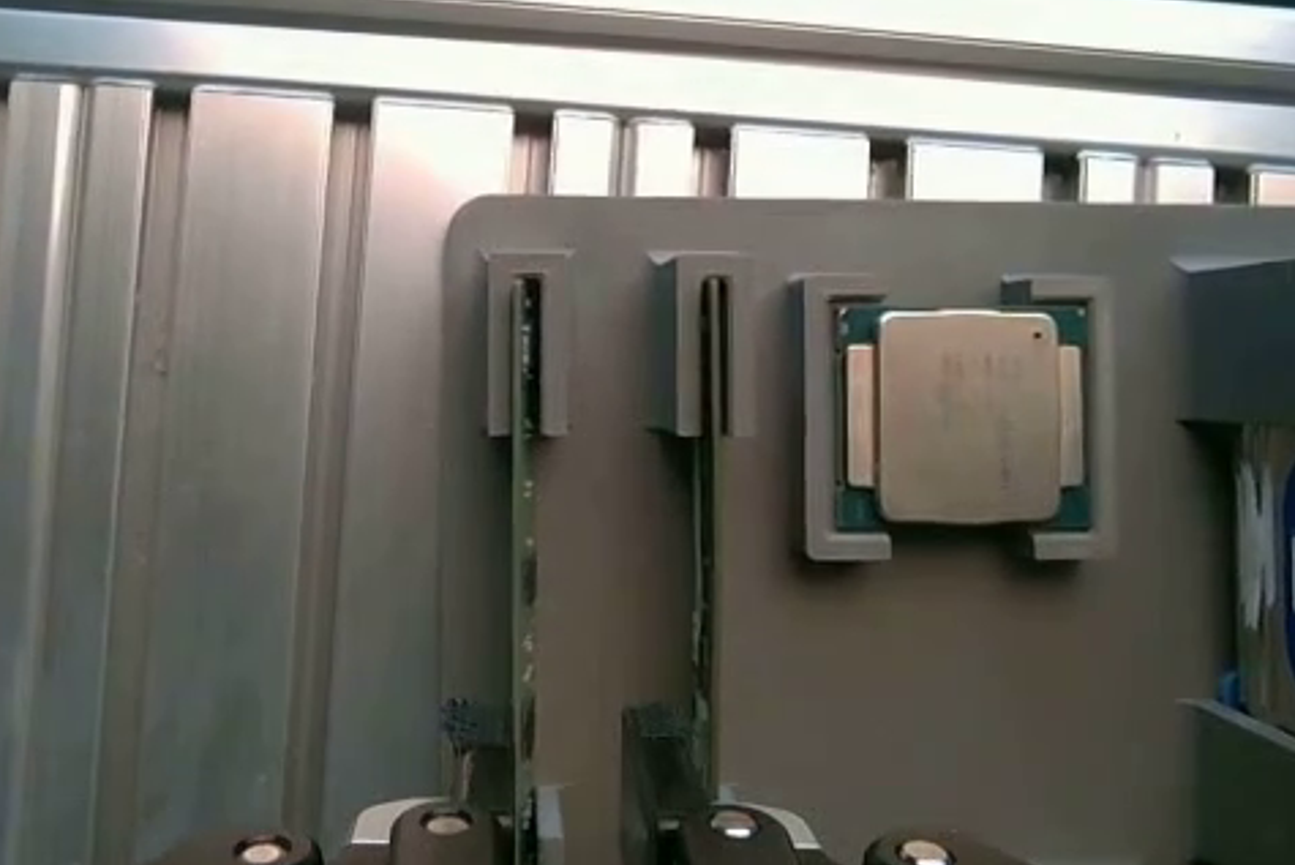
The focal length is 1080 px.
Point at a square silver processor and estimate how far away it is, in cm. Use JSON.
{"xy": [966, 375], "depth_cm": 21.6}
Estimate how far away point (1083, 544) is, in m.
0.219
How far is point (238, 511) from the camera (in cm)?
23.1
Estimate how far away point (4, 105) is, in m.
0.237
